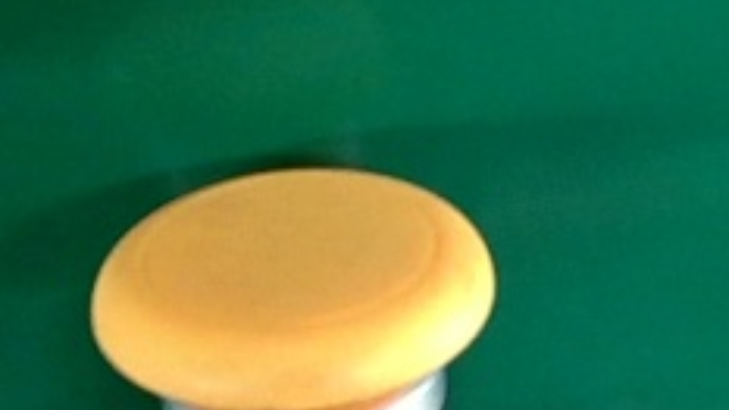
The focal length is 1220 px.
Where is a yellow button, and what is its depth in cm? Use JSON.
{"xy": [292, 295], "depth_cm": 12.3}
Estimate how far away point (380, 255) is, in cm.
12.7
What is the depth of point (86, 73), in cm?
12.9
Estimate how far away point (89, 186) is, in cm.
13.5
